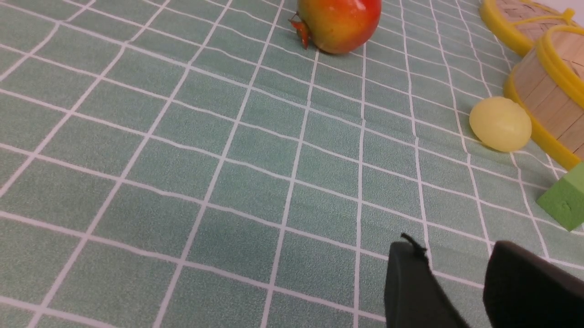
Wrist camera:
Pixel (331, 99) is 0.000 metres above the table.
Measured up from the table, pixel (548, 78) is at 0.048 metres.
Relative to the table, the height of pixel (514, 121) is 0.030 metres.
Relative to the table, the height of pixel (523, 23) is 0.022 metres.
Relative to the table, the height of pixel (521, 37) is 0.016 metres.
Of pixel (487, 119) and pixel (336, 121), pixel (336, 121) is lower.
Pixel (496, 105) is 0.030 metres above the table.
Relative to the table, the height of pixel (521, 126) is 0.029 metres.
